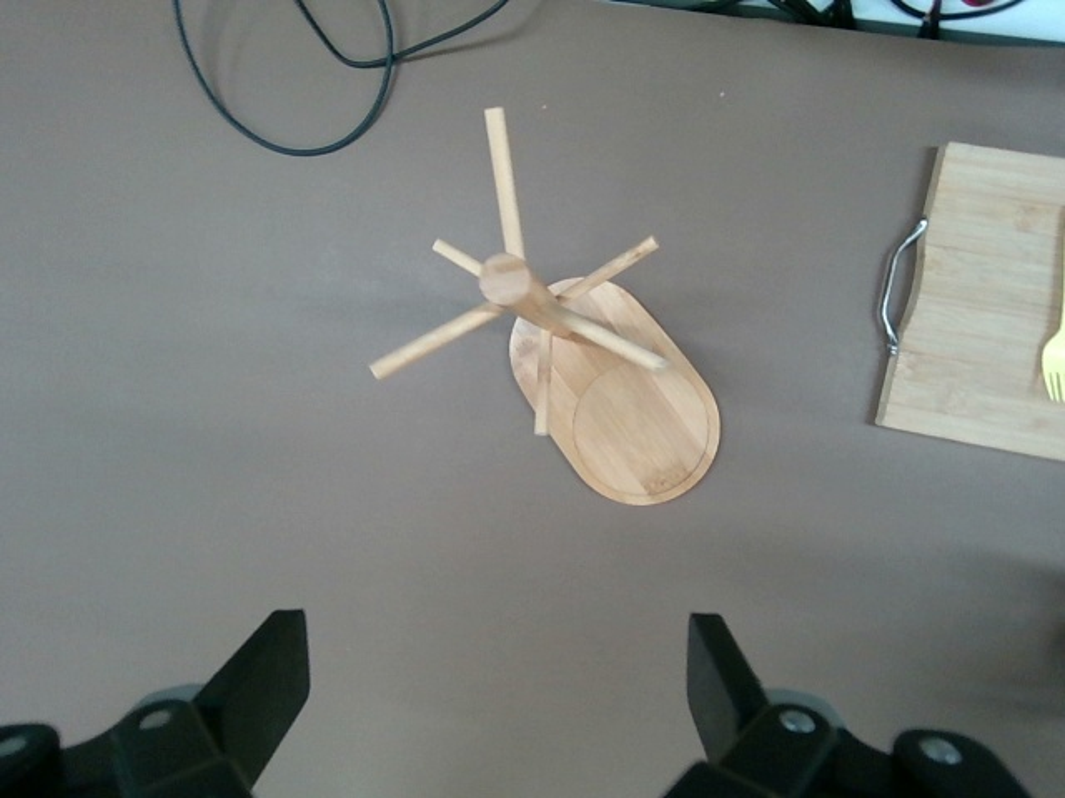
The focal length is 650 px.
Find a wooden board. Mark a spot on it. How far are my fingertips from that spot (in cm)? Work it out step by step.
Where the fingertips would meet: pixel (497, 649), depth ≈ 16.4 cm
Wooden board: pixel (962, 381), depth ≈ 52.9 cm
Forward = object depth - fingertip depth = 52.9 - 16.4 = 36.5 cm
Right of the fingertips ≈ 36.2 cm
Down from the fingertips ≈ -8.3 cm
Total distance = √(forward² + right² + down²) = √(36.5² + 36.2² + (-8.3)²) = 52.1 cm
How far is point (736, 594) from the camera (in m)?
0.577
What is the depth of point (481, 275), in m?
0.299
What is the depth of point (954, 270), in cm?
52.5
